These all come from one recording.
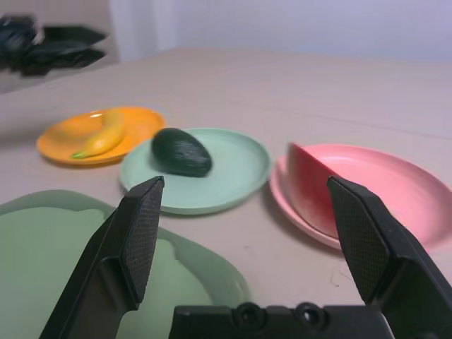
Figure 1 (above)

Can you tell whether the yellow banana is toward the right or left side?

left

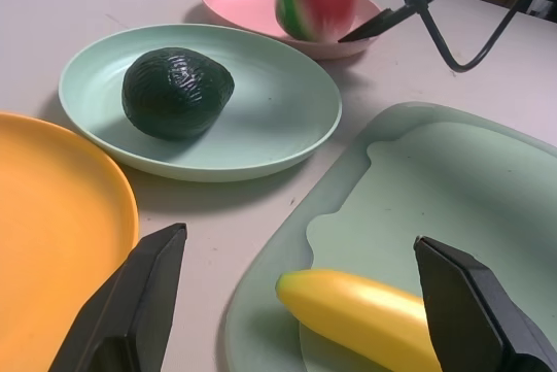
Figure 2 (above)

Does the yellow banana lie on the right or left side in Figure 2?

right

